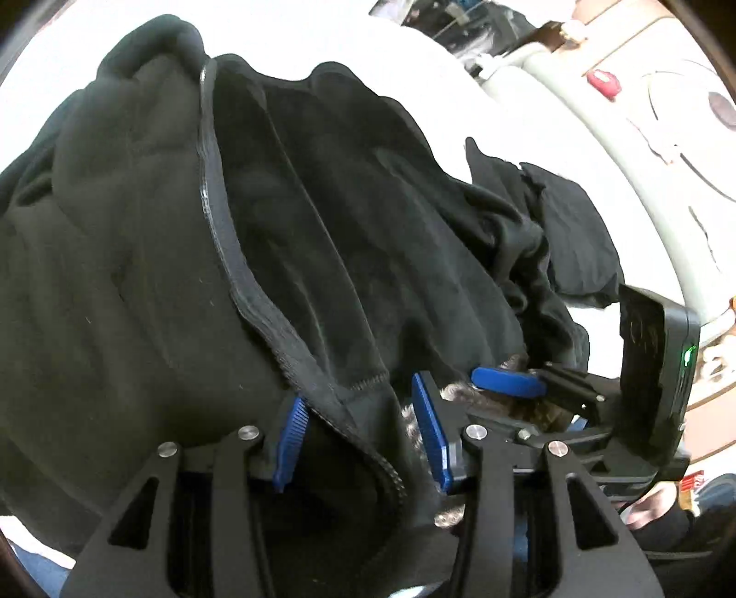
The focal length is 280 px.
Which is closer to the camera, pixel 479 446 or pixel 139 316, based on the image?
pixel 479 446

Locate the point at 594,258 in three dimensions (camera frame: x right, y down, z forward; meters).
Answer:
(0.363, -0.071, 0.337)

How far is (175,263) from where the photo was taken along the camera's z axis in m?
0.112

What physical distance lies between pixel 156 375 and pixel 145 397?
0.44 inches

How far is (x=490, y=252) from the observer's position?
23.9cm

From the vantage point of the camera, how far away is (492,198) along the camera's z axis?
24.2 centimetres

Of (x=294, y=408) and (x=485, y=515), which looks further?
(x=294, y=408)

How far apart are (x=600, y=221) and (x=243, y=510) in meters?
0.570

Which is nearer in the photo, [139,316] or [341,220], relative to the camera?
[139,316]

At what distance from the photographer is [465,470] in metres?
0.059

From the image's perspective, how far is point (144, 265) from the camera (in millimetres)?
106

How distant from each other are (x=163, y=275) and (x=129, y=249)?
0.027 metres

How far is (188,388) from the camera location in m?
0.100

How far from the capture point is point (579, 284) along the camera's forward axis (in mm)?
328

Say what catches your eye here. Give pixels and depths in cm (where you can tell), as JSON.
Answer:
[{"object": "black zip-up jacket", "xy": [184, 257], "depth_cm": 11.4}, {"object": "pale rounded appliance", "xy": [667, 138]}]

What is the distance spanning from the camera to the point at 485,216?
242 millimetres

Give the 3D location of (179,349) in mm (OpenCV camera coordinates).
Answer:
(-79, 20, 103)

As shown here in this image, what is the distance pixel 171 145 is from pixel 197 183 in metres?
0.043
